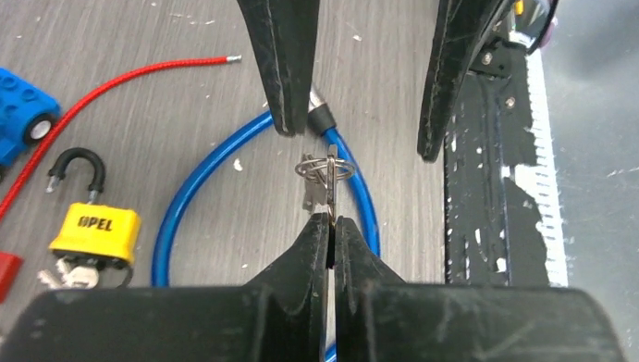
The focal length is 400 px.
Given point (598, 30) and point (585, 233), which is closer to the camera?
point (585, 233)

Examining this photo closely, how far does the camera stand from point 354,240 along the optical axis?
0.115m

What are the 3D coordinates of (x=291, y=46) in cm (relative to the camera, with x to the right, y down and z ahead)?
(-0.8, -3.7, 10.9)

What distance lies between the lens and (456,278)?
1.151ft

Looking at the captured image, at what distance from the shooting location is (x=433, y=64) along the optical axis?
0.097 m

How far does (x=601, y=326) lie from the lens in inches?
1.24

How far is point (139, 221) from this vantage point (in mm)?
296

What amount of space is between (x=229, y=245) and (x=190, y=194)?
5.0 centimetres

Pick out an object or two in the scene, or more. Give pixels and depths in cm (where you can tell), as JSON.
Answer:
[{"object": "cable", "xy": [193, 185]}, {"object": "padlock", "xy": [94, 231], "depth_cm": 27.2}, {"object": "key", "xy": [319, 193]}]

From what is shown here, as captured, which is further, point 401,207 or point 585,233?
point 585,233

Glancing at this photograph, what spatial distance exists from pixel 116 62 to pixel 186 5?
0.283ft

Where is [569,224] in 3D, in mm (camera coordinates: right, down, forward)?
(254, 44, 393)

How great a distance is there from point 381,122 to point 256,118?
0.120 m

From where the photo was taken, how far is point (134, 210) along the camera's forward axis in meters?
0.308

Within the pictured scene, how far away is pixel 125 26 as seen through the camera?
0.353m

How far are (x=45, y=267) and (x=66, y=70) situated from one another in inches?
6.15

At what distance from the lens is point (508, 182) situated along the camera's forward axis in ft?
1.284

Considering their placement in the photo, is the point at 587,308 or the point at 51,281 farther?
the point at 51,281
